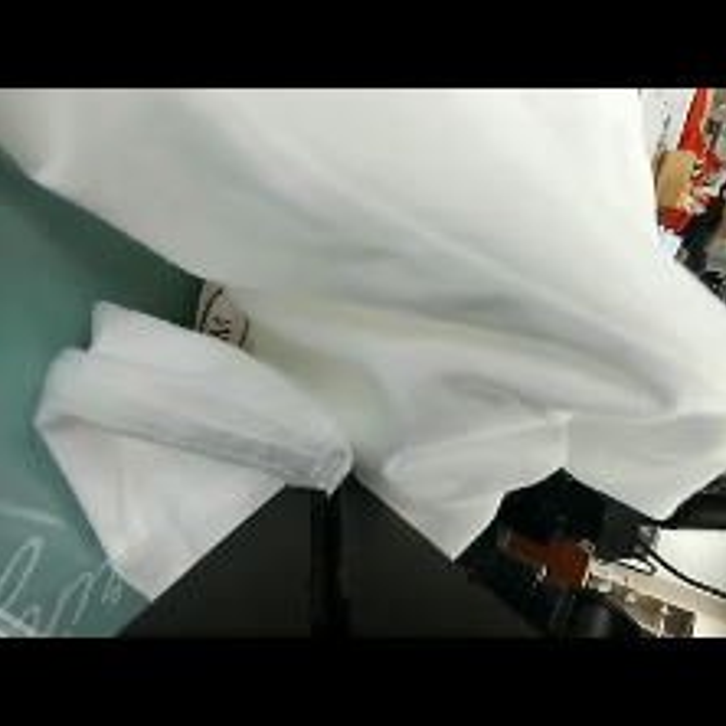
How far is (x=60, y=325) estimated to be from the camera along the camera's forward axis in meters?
0.18

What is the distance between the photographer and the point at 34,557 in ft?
0.64

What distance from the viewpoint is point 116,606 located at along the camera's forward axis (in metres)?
0.23

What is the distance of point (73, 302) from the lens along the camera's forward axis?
7.08 inches

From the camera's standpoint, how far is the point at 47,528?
0.20m

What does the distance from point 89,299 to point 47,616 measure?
0.287 ft

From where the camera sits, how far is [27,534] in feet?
0.62

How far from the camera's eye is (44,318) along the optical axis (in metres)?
0.17

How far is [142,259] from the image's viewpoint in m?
0.20

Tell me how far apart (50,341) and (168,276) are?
0.04 metres

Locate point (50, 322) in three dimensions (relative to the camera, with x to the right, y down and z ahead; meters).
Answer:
(-0.071, -0.009, 0.176)

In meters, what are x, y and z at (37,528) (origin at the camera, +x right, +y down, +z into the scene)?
(-0.081, 0.041, 0.193)

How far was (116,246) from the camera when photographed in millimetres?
187

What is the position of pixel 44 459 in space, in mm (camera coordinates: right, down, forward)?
(-77, 23, 187)
